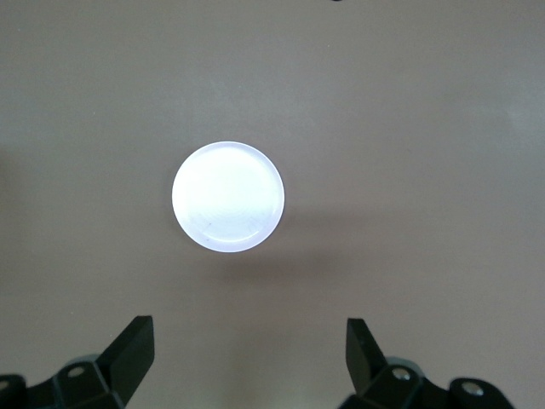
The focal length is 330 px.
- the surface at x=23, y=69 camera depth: 521 mm
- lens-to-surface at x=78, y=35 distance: 519 mm
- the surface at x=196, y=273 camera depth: 581 mm
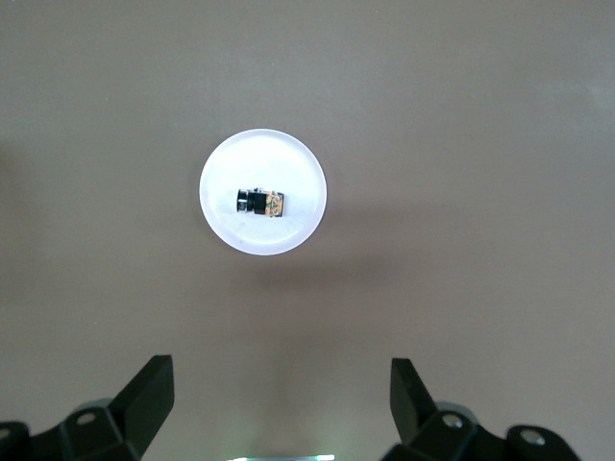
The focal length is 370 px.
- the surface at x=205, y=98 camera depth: 530 mm
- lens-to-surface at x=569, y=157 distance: 566 mm
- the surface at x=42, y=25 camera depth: 503 mm
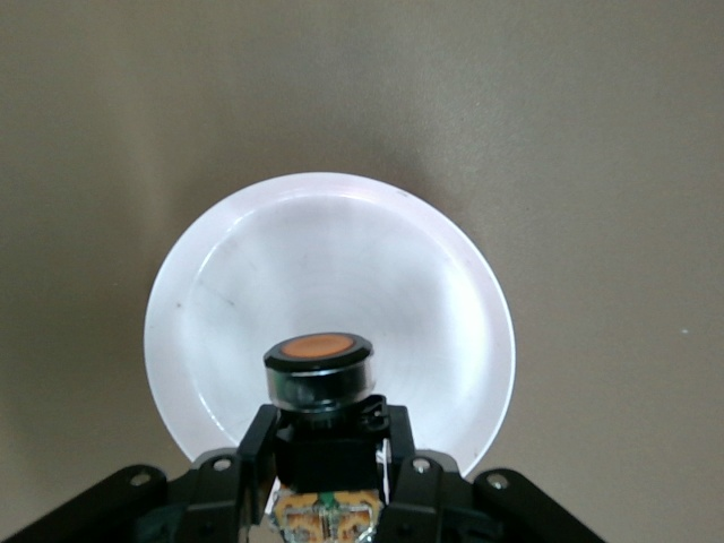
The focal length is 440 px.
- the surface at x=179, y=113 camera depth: 217 mm
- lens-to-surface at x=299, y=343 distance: 148 mm
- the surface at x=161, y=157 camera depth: 222 mm
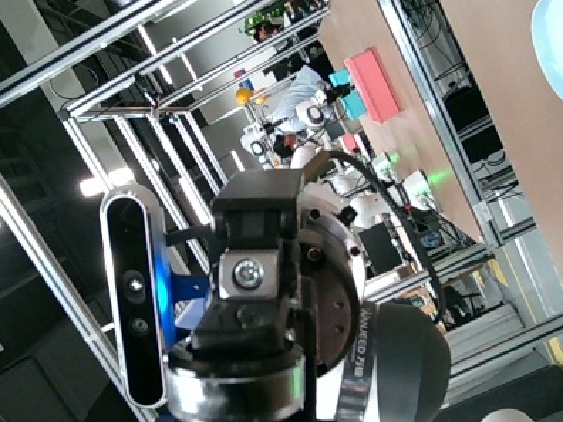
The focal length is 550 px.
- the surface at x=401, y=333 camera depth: 361 mm
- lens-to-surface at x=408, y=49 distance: 1909 mm
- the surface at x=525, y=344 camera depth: 1430 mm
